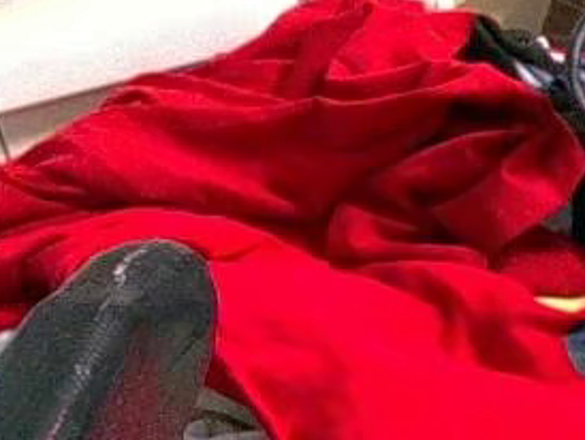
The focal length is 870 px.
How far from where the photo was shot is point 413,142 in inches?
14.01

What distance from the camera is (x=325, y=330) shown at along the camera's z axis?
0.280 meters

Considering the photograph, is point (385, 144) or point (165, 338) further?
point (385, 144)

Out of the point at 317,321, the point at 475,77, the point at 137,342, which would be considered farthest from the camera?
the point at 475,77

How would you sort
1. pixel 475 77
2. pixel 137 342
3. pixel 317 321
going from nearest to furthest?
pixel 137 342, pixel 317 321, pixel 475 77

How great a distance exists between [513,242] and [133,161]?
0.550 feet

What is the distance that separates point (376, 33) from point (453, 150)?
0.371 feet

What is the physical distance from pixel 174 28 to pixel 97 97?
6.7 cm

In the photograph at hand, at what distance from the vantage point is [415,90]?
34.6 centimetres

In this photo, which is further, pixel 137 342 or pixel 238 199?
pixel 238 199

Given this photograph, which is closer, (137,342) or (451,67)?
(137,342)

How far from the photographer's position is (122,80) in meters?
0.565

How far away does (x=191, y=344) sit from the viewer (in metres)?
0.094

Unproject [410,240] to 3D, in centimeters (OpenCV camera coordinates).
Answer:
(5.0, 1.0, 35.8)

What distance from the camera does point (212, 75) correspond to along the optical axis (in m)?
0.488

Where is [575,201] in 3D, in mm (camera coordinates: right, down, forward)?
(126, -7, 371)

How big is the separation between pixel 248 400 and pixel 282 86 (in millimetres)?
216

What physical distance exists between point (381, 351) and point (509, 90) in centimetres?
12.8

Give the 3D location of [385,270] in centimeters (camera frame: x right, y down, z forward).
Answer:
(3.7, 2.1, 33.6)

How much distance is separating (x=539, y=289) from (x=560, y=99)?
85 millimetres

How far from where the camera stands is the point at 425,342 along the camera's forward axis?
299 mm

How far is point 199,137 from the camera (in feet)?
1.303

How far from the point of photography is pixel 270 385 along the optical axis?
0.870 ft
